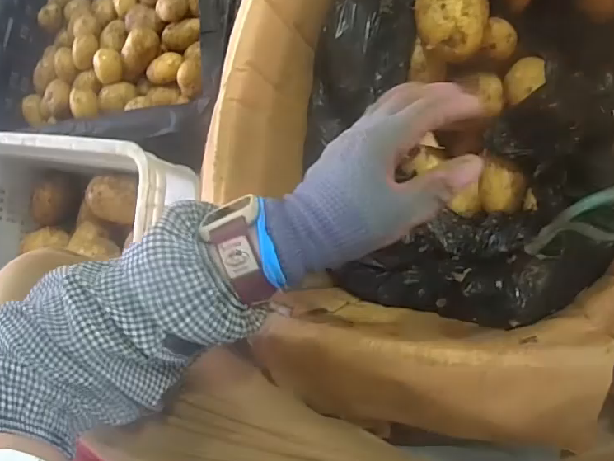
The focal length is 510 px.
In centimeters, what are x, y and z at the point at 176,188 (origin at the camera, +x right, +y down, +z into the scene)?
(-15.3, -4.2, 57.6)

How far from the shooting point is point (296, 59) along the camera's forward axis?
1.712ft

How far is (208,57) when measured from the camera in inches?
21.85

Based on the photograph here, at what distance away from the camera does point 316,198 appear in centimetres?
29.3

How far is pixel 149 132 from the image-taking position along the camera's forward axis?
61.1cm

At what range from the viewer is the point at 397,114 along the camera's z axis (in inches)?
11.75

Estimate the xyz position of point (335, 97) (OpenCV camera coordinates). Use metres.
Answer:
(0.029, -0.144, 0.547)

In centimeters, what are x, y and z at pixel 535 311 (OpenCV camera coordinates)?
(22.4, 8.8, 47.2)

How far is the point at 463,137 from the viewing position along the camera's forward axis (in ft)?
2.060

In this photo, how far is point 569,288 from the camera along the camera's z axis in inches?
18.30

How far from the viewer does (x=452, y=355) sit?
1.132ft

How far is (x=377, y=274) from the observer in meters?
0.578
